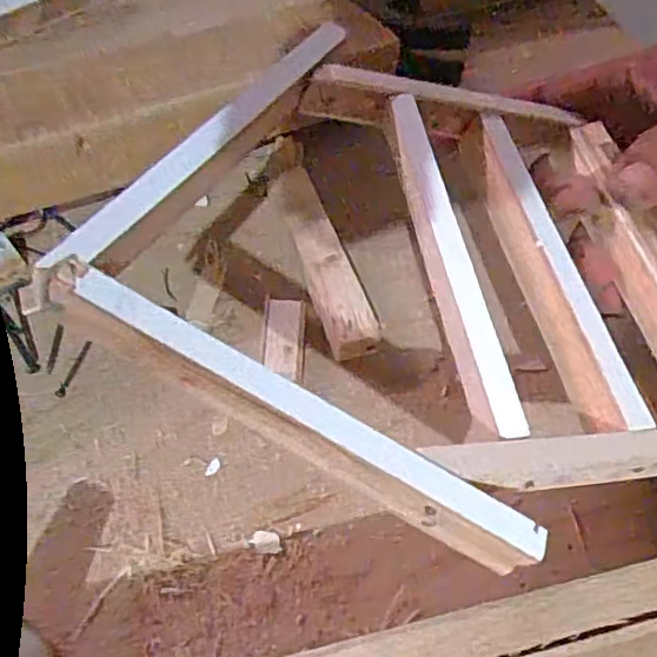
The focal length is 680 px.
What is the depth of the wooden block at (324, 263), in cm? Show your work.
Edges: (287, 169), (363, 355)
Actual size ≈ 9.4 cm
Size in the image = √((363 − 287)² + (355 − 169)²) = 201 px
Distance from the camera = focal length × actual size ÷ size in the image = 680 × 9.4 ÷ 201 = 31.8 cm
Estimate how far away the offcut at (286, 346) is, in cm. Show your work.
Edges: (287, 299), (283, 377)
Actual size ≈ 3.4 cm
Size in the image = √((287 − 283)² + (377 − 299)²) = 78 px
Distance from the camera = focal length × actual size ÷ size in the image = 680 × 3.4 ÷ 78 = 29.6 cm
